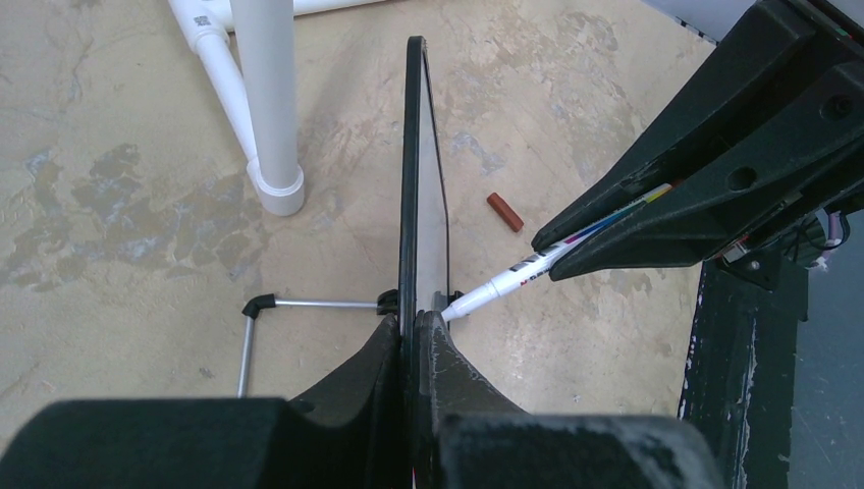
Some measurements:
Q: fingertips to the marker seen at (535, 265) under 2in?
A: no
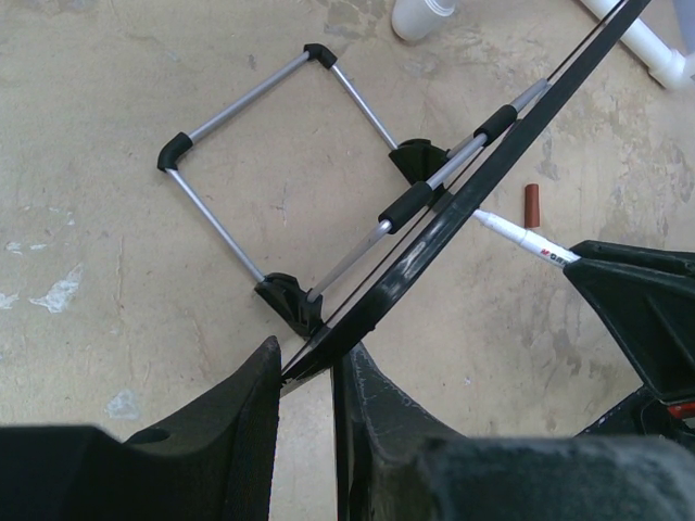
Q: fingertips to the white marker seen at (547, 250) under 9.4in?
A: yes
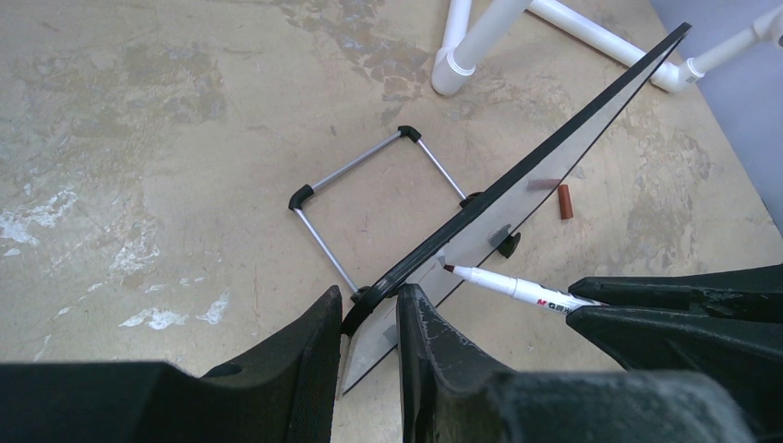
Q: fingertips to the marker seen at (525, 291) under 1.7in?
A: no
